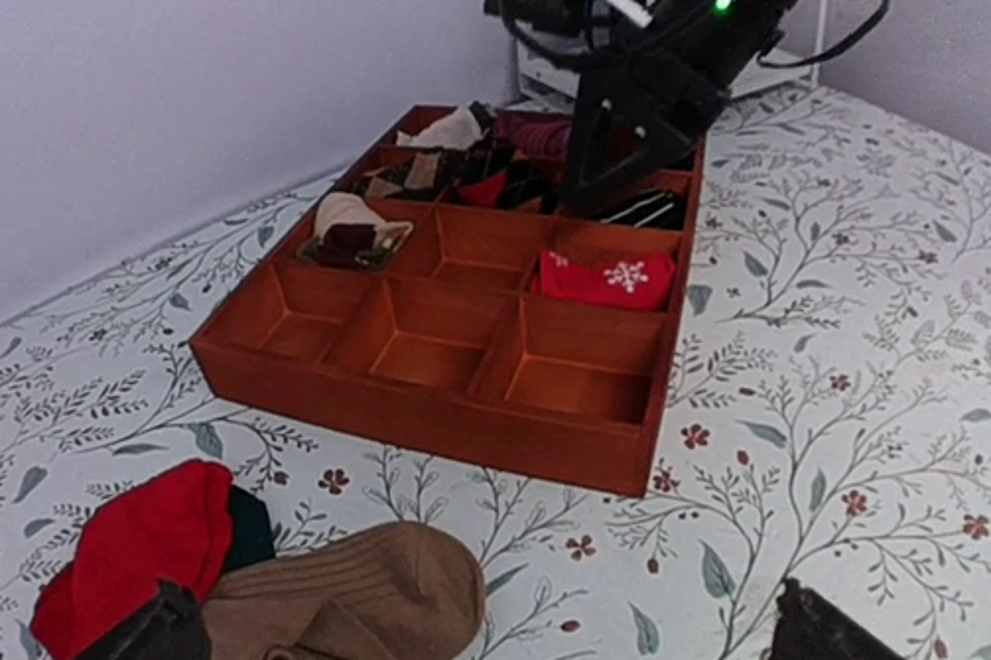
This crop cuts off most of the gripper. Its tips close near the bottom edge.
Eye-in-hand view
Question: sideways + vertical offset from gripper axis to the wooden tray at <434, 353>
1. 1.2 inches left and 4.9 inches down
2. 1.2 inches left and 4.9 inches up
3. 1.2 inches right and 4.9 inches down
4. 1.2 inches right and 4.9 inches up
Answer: 1

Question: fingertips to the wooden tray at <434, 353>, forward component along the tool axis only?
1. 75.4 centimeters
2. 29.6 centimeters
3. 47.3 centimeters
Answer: 2

